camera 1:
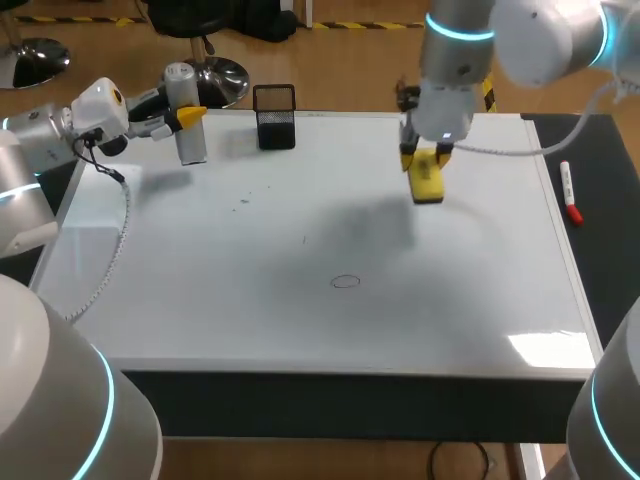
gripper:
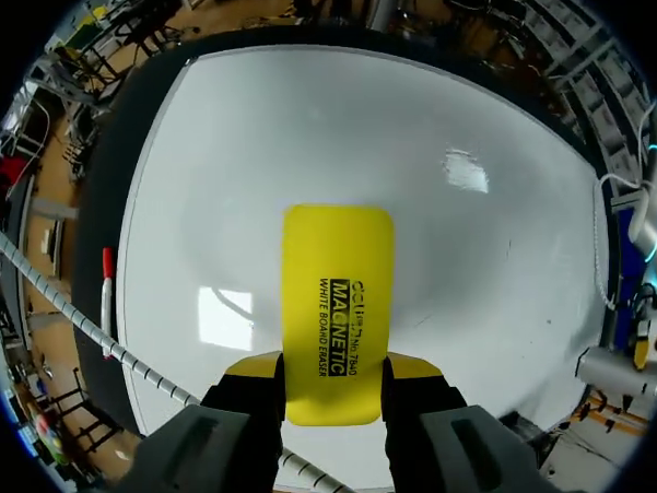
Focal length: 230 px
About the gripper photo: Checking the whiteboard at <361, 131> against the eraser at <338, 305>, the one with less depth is the eraser.
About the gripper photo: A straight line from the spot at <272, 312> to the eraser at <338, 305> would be 123 mm long.
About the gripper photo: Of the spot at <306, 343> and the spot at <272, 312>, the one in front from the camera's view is the spot at <306, 343>.
